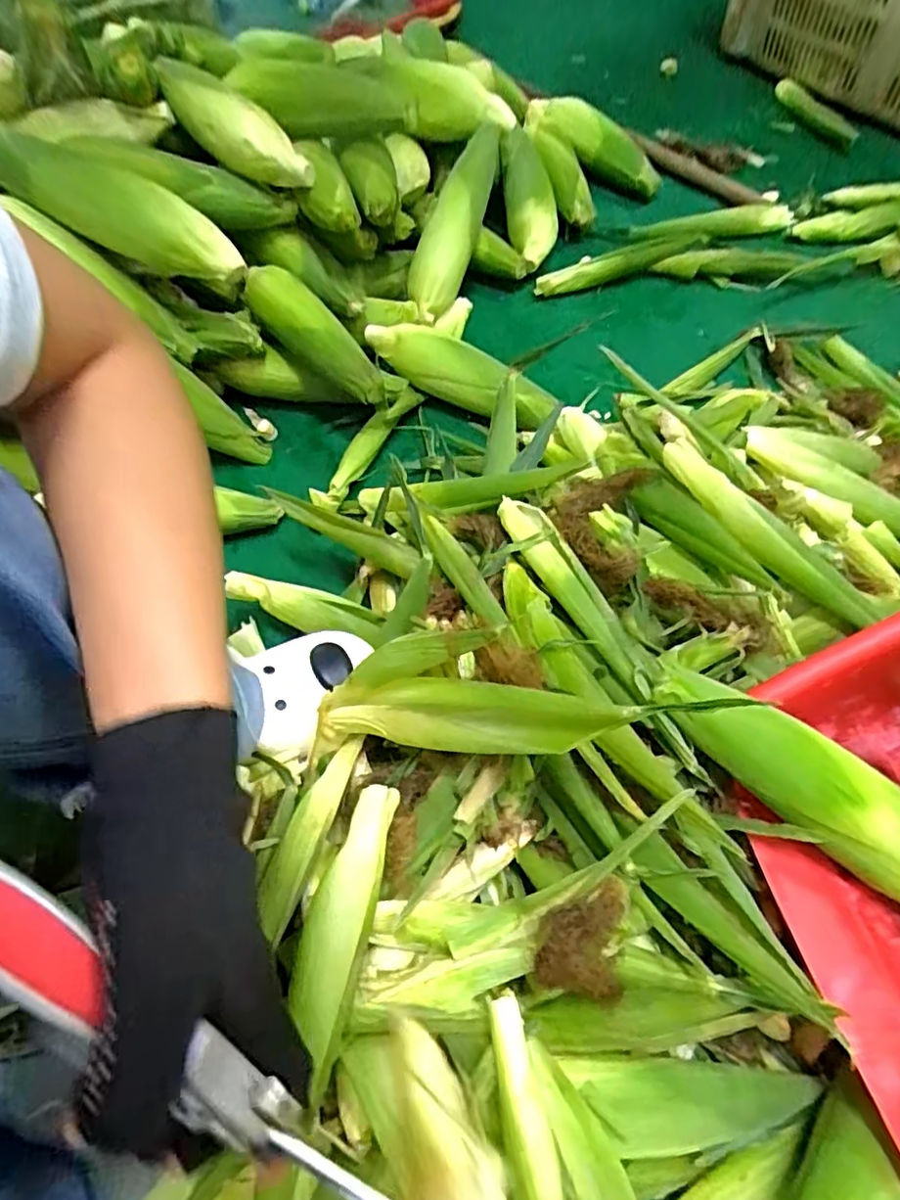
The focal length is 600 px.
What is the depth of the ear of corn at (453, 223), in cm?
73.7
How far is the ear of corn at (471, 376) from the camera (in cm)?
67.7
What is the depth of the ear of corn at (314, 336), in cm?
64.0
